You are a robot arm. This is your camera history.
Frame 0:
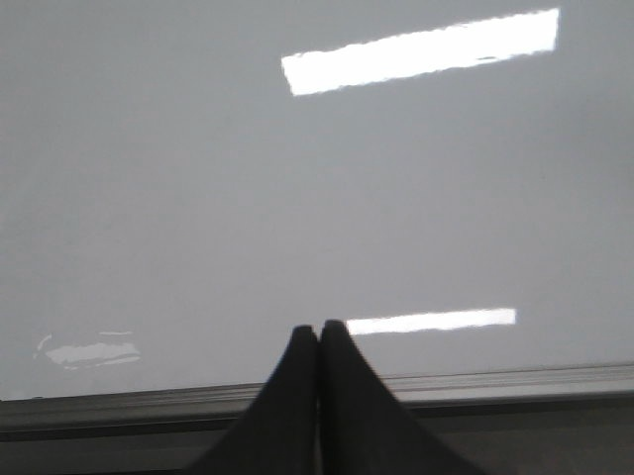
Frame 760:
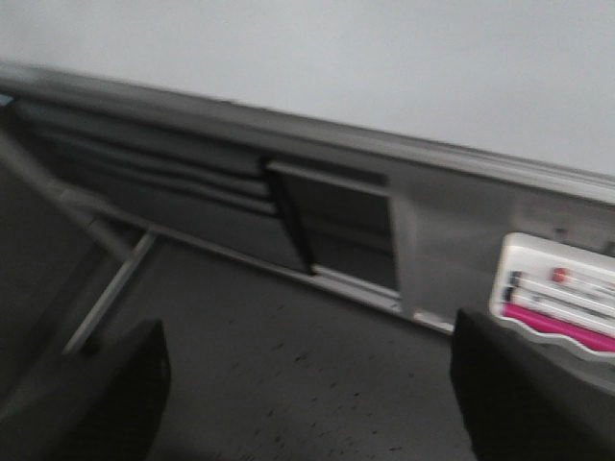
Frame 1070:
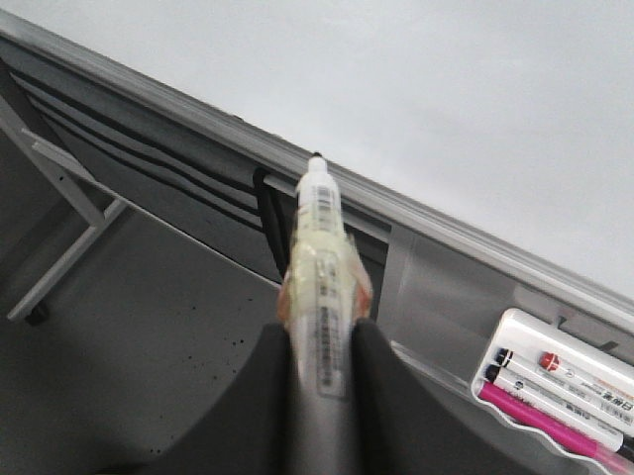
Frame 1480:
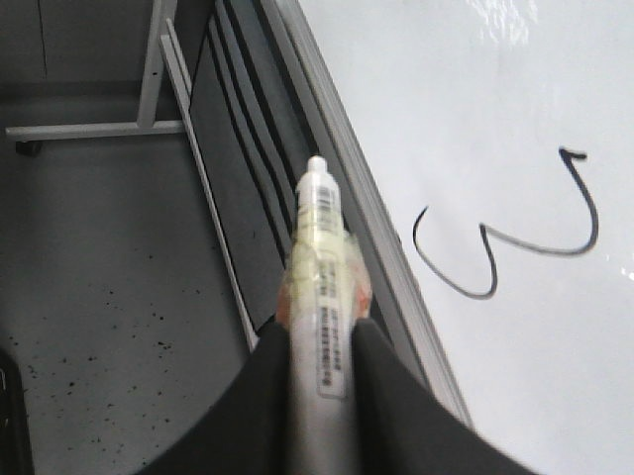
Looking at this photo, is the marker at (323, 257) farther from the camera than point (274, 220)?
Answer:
no
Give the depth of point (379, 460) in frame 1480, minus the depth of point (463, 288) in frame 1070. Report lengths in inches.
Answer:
-13.8 inches
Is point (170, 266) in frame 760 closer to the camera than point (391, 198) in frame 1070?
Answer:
no
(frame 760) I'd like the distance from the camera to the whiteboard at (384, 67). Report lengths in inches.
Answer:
12.7 inches
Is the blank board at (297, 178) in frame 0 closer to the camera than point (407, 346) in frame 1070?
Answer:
yes
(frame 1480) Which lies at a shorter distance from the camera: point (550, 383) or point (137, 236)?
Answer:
point (550, 383)
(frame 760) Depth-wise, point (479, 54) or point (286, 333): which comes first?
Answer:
point (479, 54)
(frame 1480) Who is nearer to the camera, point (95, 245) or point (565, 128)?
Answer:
point (565, 128)
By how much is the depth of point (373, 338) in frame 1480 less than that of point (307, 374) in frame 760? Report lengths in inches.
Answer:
38.5 inches
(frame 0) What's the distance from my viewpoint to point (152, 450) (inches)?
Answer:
14.1 inches
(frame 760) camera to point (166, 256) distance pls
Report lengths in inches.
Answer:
52.0 inches
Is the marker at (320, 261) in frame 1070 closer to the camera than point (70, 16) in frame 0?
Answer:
yes
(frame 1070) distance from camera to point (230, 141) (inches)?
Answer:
14.0 inches
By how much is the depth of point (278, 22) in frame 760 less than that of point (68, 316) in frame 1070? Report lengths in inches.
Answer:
32.3 inches
